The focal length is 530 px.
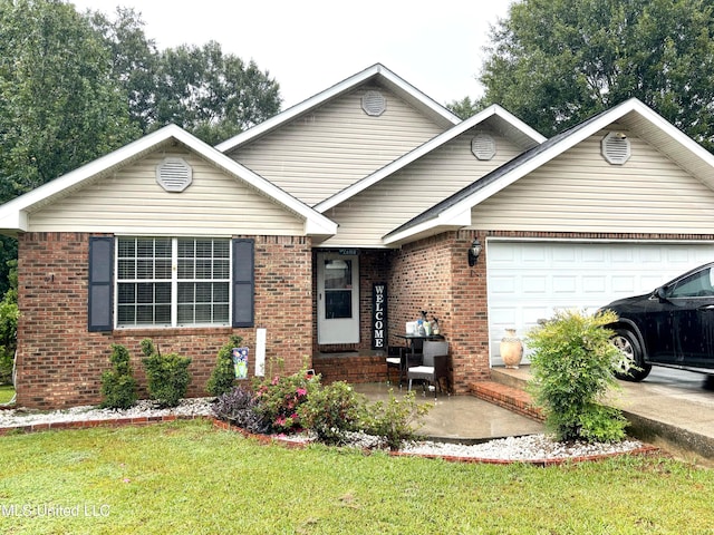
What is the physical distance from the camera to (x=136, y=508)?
4262 mm

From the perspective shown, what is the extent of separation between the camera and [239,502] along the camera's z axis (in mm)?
4363

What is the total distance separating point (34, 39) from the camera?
21.7m

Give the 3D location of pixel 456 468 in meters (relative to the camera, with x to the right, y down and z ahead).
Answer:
(0.97, 1.96, 5.15)

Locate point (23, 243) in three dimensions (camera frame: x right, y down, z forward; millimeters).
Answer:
(-5200, -375, 8250)

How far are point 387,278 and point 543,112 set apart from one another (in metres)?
17.4

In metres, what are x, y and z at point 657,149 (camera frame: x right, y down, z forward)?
(5.76, -2.25, 10.12)

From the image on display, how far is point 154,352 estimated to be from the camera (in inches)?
322

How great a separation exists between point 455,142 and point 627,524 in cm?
984

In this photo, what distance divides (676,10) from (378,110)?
57.6 ft

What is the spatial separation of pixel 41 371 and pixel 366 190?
6.96 m

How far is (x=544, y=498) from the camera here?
14.5 ft

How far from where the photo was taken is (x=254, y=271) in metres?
9.09

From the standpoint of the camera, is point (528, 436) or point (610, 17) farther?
point (610, 17)

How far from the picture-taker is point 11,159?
69.3 ft

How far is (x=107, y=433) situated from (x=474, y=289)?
615 centimetres

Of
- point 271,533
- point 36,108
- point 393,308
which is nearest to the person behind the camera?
point 271,533

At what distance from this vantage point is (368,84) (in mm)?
13430

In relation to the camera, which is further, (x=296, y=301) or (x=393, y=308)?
(x=393, y=308)

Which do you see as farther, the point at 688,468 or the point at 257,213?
the point at 257,213

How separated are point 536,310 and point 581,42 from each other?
833 inches

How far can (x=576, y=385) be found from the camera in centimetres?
569

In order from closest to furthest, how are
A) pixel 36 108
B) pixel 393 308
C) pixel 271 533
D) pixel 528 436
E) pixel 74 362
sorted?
1. pixel 271 533
2. pixel 528 436
3. pixel 74 362
4. pixel 393 308
5. pixel 36 108
